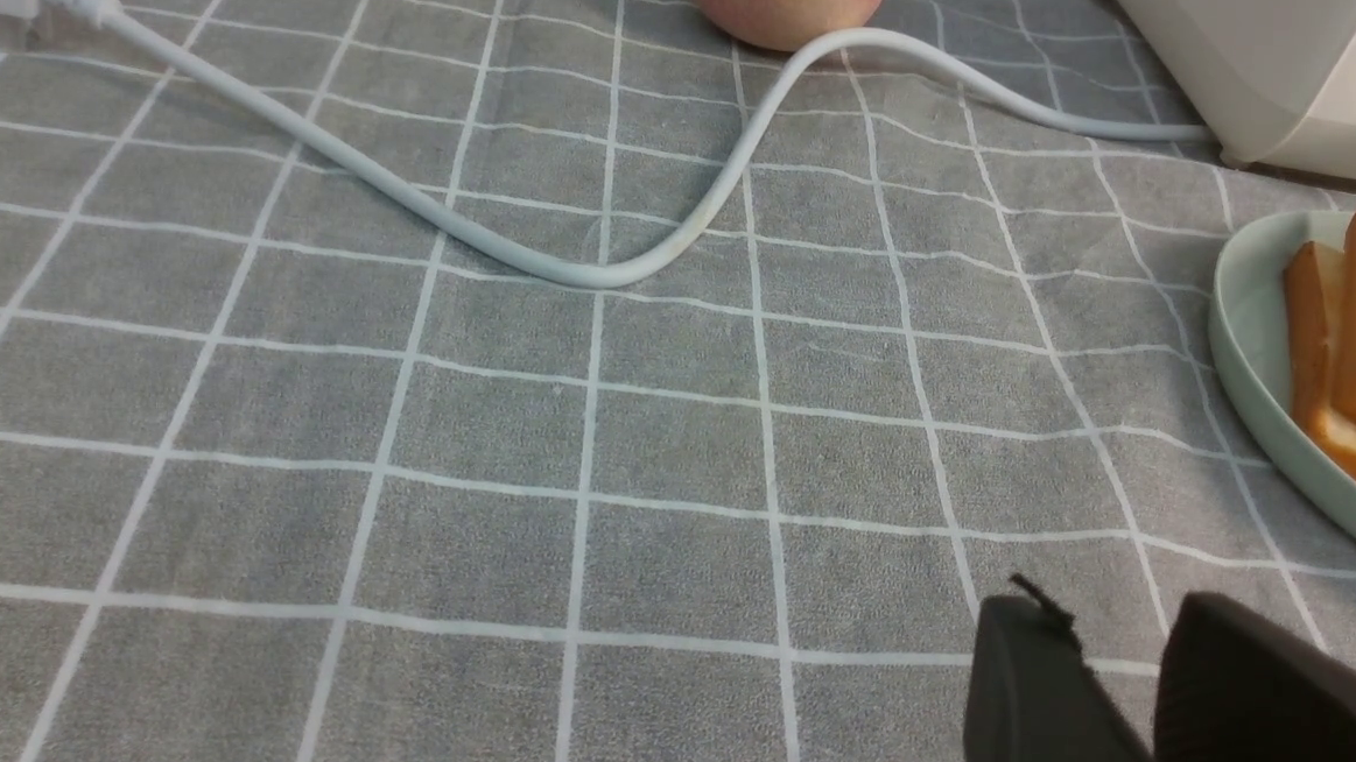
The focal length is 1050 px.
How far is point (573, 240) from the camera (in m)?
0.301
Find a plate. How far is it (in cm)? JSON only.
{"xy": [1246, 318], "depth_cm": 34.2}
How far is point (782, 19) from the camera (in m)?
0.395
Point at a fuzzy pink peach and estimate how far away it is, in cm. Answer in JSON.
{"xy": [774, 7], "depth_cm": 39.2}
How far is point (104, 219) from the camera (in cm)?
26.4
